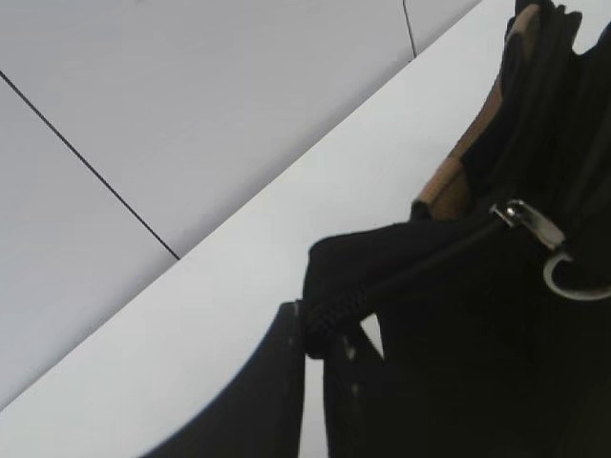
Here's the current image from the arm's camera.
The point at <296, 183> sits 446mm from the camera.
The picture puts the point at <358, 139> at a depth of 455mm.
From the point at <111, 445> to the point at <121, 184> it is 194mm.
The point at <150, 272> is at a depth of 436mm.
Relative to the camera, the point at <104, 439> sits at a depth of 342mm.
The range from the camera to the point at <7, 171> is 324mm.
Along the camera's viewing axis, the point at <121, 184> is 383mm out.
